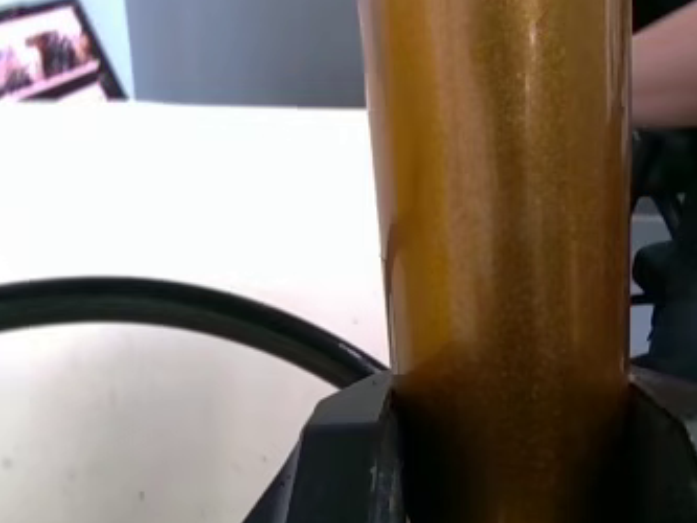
How far off is pixel (340, 486) from whoever took this picture? (in cm) Leave out the unit.
Answer: 7.1
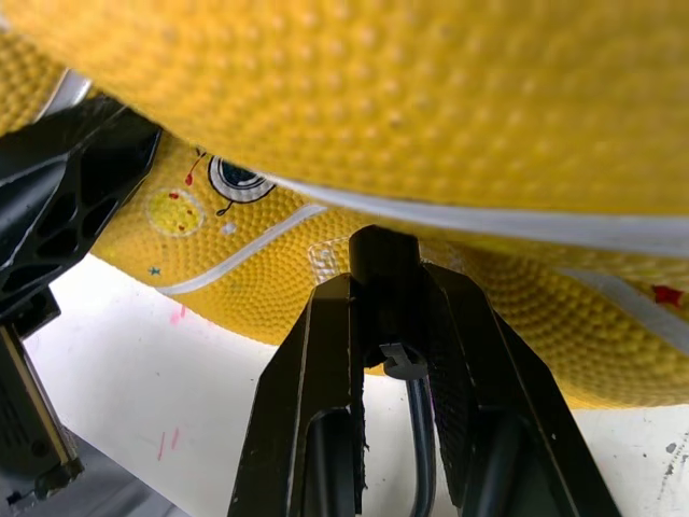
How far off is pixel (23, 289) from whoever took this picture? (in cm) Leave out the unit.
Answer: 8.3
